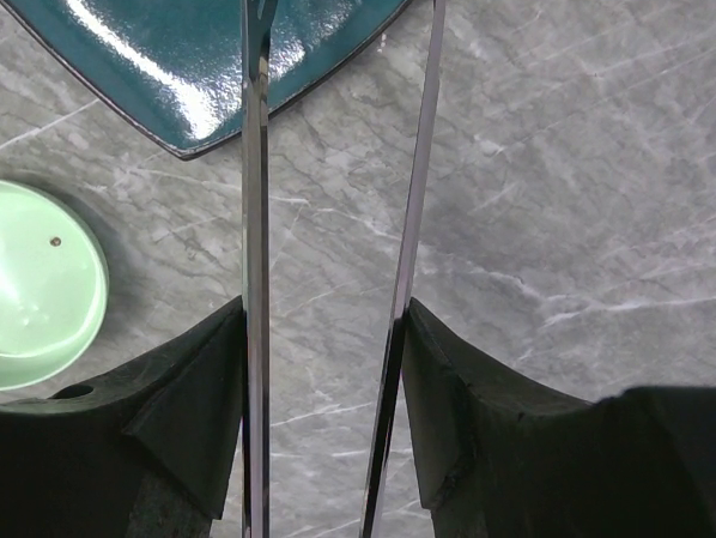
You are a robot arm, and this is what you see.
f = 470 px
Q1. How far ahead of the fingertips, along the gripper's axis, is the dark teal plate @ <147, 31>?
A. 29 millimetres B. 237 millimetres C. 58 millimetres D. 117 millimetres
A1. D

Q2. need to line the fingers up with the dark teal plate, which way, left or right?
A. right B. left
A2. B

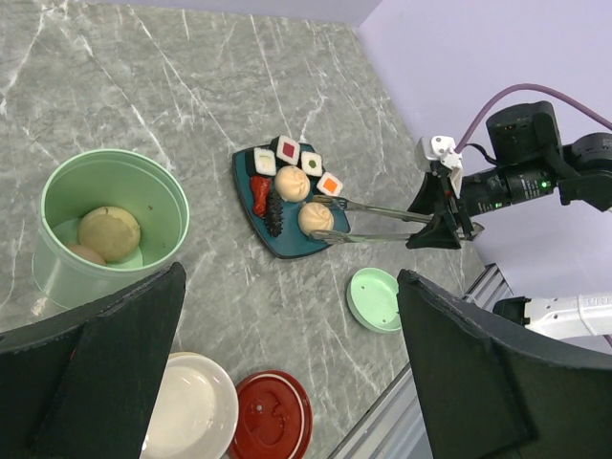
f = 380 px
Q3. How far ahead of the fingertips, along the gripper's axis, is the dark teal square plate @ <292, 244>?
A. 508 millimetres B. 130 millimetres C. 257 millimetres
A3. C

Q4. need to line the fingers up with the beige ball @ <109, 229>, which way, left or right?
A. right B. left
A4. B

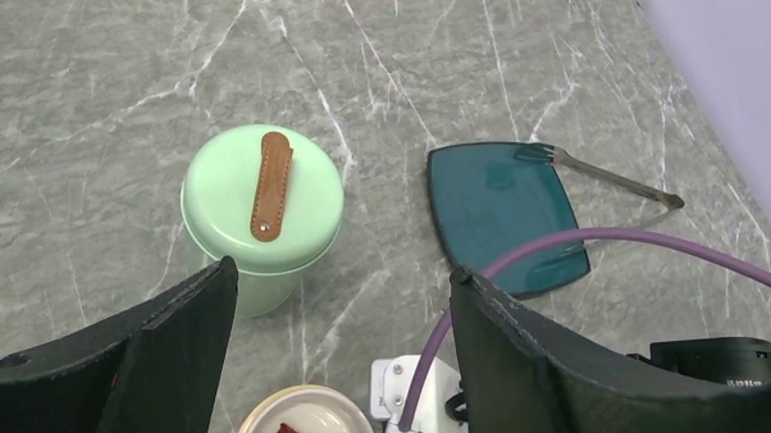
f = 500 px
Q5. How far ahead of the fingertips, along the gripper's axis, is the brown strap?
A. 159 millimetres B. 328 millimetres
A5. A

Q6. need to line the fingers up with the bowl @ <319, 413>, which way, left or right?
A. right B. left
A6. B

